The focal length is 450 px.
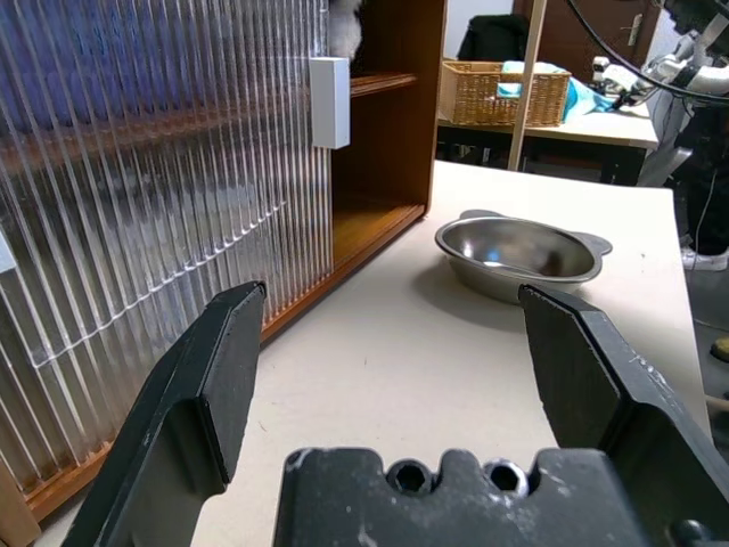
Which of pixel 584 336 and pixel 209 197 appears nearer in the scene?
pixel 584 336

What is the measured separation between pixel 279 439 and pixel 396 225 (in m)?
0.304

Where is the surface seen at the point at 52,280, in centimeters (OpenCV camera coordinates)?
(-13.3, 0.3, 18.9)

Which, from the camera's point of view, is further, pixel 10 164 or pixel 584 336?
pixel 10 164

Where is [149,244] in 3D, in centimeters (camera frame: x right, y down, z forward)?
(-11.0, -1.6, 22.7)

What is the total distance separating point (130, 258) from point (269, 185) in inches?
4.30

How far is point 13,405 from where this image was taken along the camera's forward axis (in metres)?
0.188

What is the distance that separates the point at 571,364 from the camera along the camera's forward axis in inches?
3.35

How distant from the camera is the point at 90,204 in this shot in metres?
0.195

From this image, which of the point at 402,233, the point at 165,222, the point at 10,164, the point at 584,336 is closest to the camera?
the point at 584,336

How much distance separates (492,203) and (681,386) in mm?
386

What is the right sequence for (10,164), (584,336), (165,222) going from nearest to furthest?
1. (584,336)
2. (10,164)
3. (165,222)

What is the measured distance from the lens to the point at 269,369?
0.996 ft

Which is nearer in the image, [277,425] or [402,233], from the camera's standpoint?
[277,425]

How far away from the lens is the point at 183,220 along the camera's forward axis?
243mm

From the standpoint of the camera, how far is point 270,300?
1.081 ft

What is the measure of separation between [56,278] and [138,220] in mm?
46

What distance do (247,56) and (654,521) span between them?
276 millimetres

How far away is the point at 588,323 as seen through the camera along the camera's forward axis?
83 millimetres

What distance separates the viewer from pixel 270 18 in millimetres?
267

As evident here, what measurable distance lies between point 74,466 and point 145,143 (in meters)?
0.166

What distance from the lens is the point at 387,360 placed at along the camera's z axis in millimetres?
315

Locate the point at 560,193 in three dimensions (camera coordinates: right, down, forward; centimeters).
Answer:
(30.9, -12.8, 69.1)
